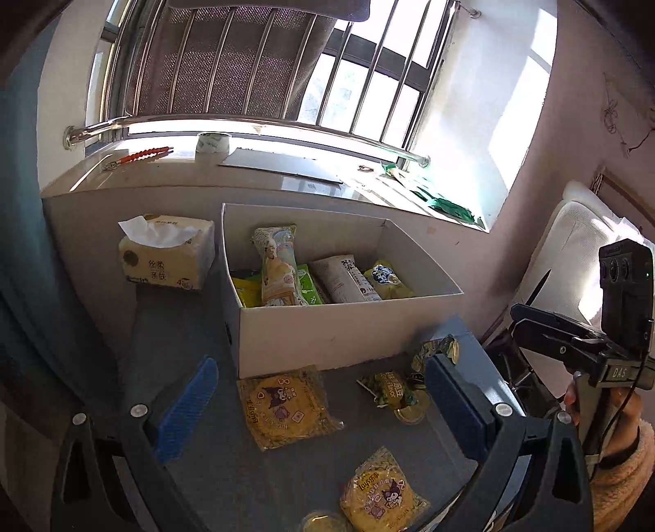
Need depth of the point at (452, 412) from the camera.
(1) 78mm
(2) 156mm
Answer: 1
Going by depth from the camera, is the point at (127, 302) the nearer one relative to the point at (344, 309)?
(1) No
(2) Yes
Answer: 1
How far off is the point at (313, 171) from whoever took this picture?
(1) 1159mm
(2) 564mm
(3) 274mm
Answer: 2
distance from camera to the point at (351, 230)?
(1) 1135mm
(2) 694mm
(3) 260mm
(4) 425mm
Answer: 4
Are the camera and the point at (356, 308) separated by more than 100mm?
(1) Yes
(2) No
Answer: 1
What's the range from the camera to the point at (425, 432)?
(1) 261mm
(2) 525mm
(3) 1058mm
Answer: 1
